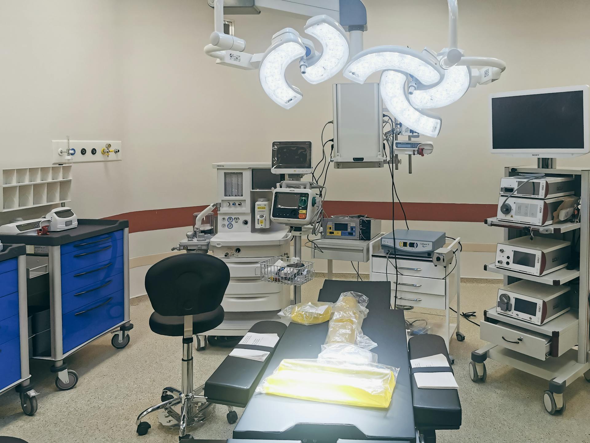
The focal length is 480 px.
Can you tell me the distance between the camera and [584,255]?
2.77 meters

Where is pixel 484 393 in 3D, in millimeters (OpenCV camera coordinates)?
(1153, 1048, 2910)

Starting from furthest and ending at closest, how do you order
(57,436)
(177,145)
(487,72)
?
(177,145)
(57,436)
(487,72)

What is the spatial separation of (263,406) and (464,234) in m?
4.11

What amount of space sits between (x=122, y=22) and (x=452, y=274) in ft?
12.1

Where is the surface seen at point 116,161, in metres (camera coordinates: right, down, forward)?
(-1.65, -0.55, 4.41)

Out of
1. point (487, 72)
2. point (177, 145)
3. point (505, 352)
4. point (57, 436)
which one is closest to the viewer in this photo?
point (487, 72)

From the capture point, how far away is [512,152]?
2.99 meters

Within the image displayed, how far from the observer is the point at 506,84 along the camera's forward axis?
16.1 ft

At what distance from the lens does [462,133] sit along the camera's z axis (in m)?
5.09

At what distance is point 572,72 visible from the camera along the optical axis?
4.75m

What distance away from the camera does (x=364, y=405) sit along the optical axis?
5.29ft

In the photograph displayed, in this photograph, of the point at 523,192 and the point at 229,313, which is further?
the point at 229,313

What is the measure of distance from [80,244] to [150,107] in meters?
2.03

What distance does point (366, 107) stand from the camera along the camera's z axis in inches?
131

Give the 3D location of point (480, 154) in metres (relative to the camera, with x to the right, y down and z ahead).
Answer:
(1.97, -0.71, 5.08)

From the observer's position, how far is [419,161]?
5.21 m

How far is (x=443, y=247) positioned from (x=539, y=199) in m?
0.84

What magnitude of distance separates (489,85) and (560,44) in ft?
2.47

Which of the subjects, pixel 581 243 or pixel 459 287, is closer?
pixel 581 243

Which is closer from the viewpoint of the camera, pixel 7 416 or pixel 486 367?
pixel 7 416

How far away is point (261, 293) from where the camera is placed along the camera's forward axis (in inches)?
135

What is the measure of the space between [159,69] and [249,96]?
1002 mm
